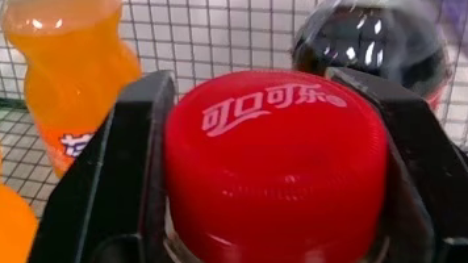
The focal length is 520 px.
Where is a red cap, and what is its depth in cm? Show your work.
Position in the image: (274, 171)
Edges: (167, 174), (385, 184)
Size in pixels = sqrt((385 - 167)^2 + (184 - 174)^2) = 218 px
Actual size: about 2.9 cm
Distance = focal length * actual size / size in pixels = 520 * 2.9 / 218 = 6.9 cm
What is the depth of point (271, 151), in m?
0.068
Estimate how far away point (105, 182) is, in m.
0.068
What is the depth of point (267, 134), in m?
0.071
